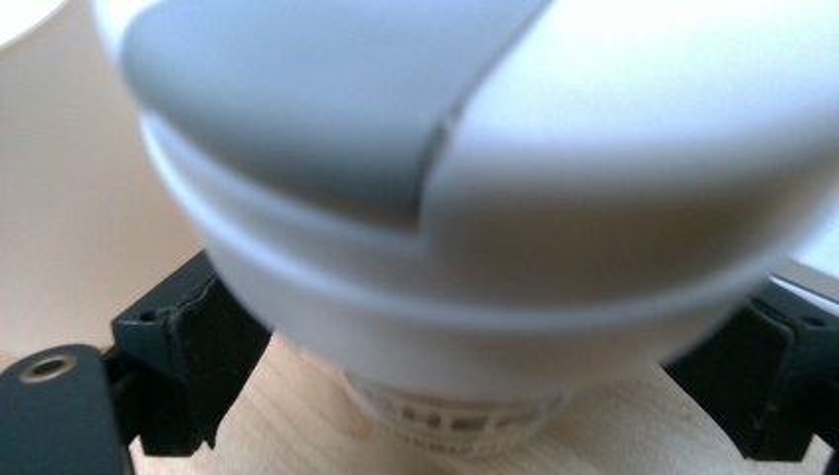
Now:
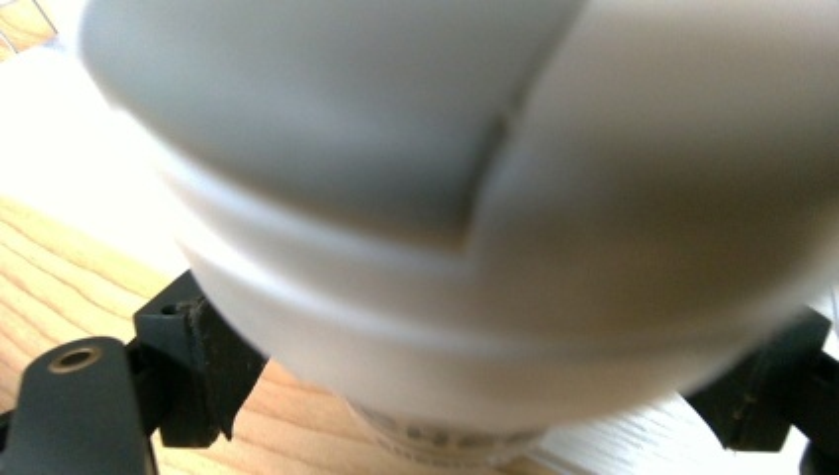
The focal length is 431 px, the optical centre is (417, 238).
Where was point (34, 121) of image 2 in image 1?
out of view
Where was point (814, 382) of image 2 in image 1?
on the gripper
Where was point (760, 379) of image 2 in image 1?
on the gripper
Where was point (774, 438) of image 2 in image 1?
on the gripper
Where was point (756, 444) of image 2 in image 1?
on the gripper
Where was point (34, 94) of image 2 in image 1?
out of view
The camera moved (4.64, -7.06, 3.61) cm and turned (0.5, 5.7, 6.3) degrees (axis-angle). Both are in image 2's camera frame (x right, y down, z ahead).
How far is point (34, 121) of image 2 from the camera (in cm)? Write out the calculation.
In image 1: out of view, so can't triangulate
Depth ≈ 20.0 cm
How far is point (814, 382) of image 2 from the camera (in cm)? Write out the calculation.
In image 1: it moves with the camera, so can't triangulate
Depth ≈ 6.3 cm
